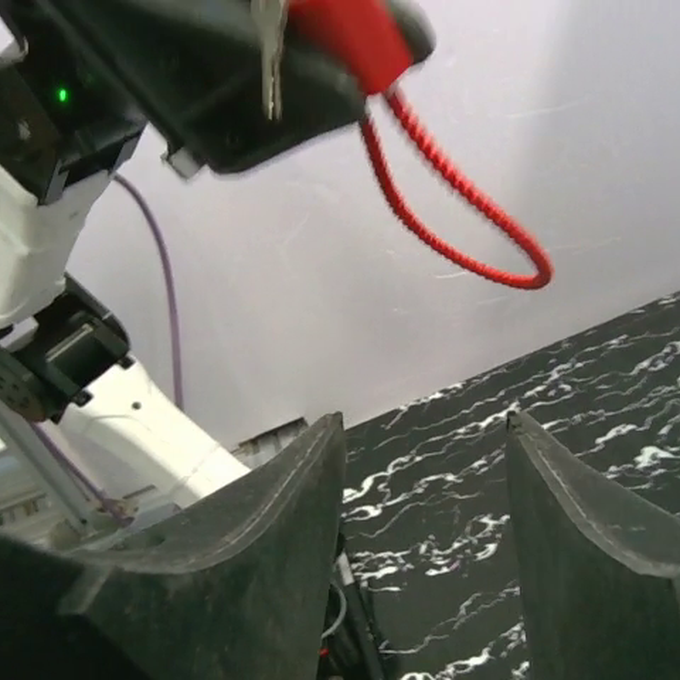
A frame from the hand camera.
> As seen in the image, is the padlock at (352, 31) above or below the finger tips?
above
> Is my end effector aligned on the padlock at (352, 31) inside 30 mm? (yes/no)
no
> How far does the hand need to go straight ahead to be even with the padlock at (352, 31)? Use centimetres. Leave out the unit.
7.0
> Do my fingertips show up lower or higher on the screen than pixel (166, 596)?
higher
